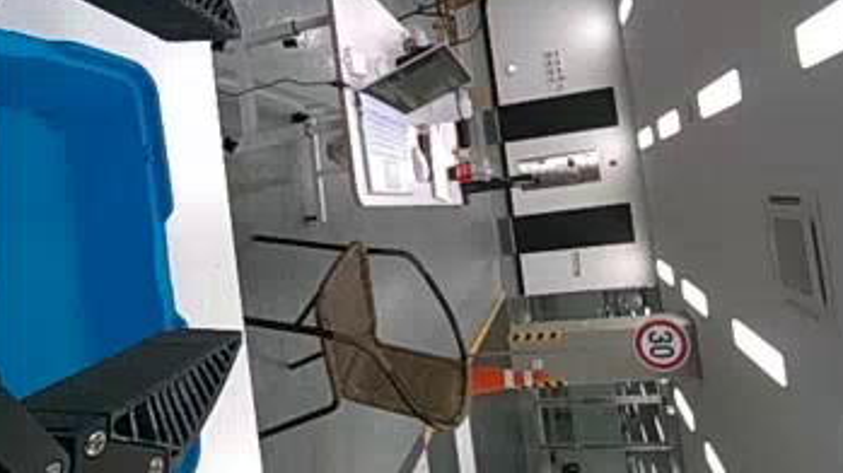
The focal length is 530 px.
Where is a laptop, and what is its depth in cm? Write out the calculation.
Pixel: (423, 80)
Edges: (368, 178), (435, 47)
Size in pixels = √((435 - 368)² + (178 - 47)²) = 147 px
True size ≈ 34.0 cm
Distance = focal length × true size / size in pixels = 530 × 34.0 / 147 = 122.6 cm
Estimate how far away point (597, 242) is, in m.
9.366
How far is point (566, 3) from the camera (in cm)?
846.9
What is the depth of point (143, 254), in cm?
40.2
